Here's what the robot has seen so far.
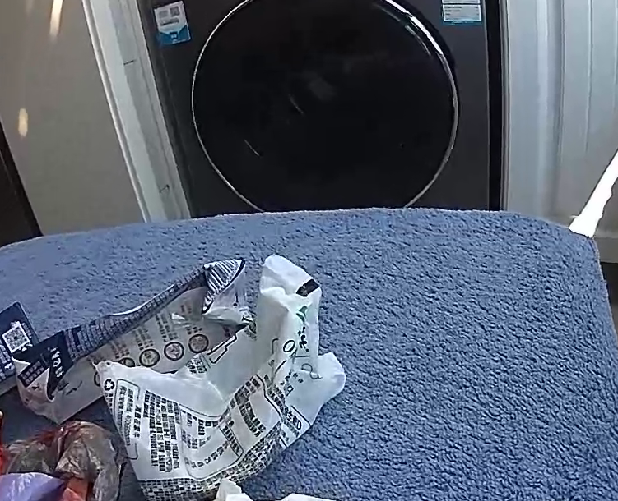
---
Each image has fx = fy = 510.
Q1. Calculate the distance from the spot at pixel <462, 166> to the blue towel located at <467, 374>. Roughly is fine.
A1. Approximately 717 mm

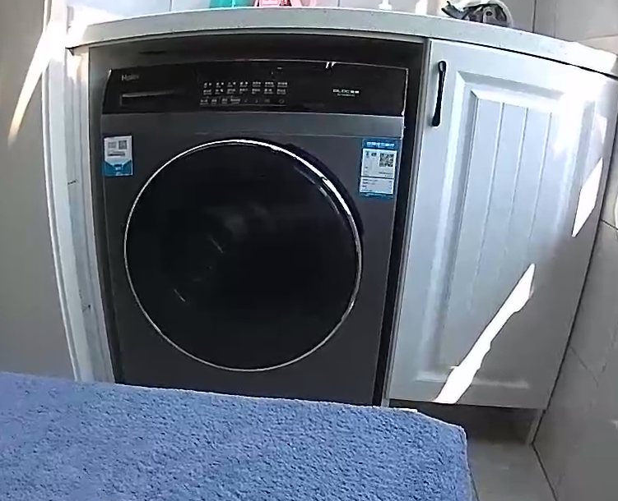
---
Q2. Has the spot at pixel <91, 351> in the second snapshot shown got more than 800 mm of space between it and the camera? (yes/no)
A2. Yes

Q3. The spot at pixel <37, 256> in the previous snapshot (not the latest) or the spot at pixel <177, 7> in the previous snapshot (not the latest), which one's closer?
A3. The spot at pixel <37, 256> in the previous snapshot (not the latest)

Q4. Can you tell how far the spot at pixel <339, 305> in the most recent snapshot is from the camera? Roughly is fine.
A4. Approximately 1003 mm

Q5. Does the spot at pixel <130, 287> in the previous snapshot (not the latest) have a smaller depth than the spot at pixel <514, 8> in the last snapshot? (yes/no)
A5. Yes

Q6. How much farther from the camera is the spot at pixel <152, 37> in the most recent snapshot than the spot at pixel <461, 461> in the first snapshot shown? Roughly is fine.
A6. 739 mm

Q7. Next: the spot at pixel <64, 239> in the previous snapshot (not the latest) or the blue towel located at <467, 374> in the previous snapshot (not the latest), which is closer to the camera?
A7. The blue towel located at <467, 374> in the previous snapshot (not the latest)

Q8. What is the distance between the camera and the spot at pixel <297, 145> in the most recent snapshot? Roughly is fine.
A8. Approximately 926 mm

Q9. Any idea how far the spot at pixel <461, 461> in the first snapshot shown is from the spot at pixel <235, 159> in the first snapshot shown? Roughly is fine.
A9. Approximately 861 mm

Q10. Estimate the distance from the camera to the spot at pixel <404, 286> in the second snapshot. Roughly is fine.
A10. Approximately 1032 mm

